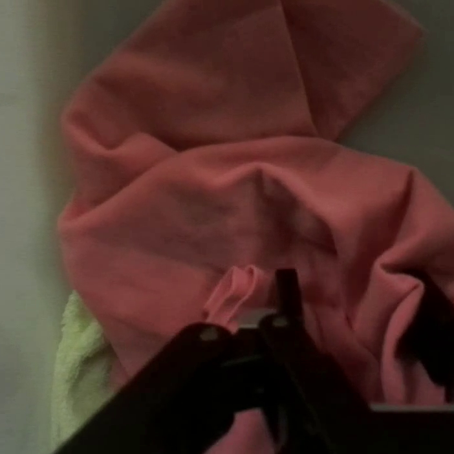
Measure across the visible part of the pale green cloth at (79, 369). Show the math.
Actual span ≈ 2.3 cm
Endpoints: (54, 368), (111, 371)
Span in pixels = √((111 - 54)² + (371 - 368)²) = 57 px
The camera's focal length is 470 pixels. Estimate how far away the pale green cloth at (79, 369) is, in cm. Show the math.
Depth = focal length × actual span / span in pixels = 470 × 2.3 / 57 = 19.0 cm
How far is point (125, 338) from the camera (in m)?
0.175
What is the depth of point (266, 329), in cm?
12.3
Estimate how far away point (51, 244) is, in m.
0.183
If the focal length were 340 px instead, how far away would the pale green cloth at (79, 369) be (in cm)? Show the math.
Depth = focal length × actual span / span in pixels = 340 × 2.3 / 57 = 13.7 cm
